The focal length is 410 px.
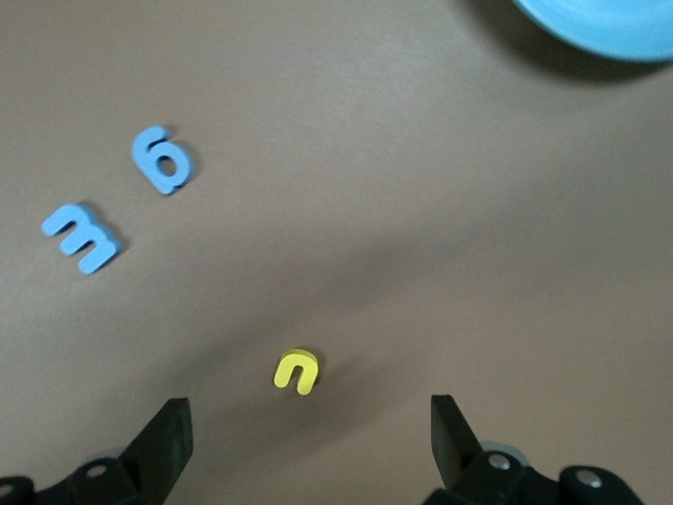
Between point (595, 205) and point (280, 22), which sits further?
point (595, 205)

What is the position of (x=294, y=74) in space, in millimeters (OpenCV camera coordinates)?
(-24, -97, 219)

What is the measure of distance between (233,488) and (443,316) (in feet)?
0.567

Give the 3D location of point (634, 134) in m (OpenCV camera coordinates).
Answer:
(0.172, -0.070, 0.235)

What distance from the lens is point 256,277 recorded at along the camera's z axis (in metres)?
0.236

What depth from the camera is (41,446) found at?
0.807 ft

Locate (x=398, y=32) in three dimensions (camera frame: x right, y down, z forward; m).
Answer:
(0.032, -0.120, 0.218)

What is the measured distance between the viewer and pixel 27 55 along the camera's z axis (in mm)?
210

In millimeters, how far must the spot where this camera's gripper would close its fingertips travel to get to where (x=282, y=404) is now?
96

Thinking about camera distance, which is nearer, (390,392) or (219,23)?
(219,23)

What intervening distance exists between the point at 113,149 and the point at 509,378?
0.888 ft

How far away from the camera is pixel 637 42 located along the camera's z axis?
20.6 cm

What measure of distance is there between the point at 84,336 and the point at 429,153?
22.6 cm

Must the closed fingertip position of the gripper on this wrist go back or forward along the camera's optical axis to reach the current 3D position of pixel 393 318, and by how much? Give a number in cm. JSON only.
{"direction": "forward", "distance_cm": 8.2}

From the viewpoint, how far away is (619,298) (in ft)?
0.828

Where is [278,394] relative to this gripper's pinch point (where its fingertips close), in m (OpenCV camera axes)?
(-0.026, 0.026, 0.086)

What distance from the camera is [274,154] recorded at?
0.225m

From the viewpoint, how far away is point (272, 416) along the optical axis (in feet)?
0.826

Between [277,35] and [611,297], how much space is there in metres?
0.251

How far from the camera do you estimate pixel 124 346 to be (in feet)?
0.782

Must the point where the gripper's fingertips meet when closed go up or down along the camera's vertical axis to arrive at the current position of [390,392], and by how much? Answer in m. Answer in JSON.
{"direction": "down", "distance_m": 0.027}

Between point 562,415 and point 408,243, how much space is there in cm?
15.6

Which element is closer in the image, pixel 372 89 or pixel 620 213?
pixel 372 89

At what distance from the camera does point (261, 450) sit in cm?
25.5

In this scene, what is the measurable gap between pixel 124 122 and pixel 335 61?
0.119m
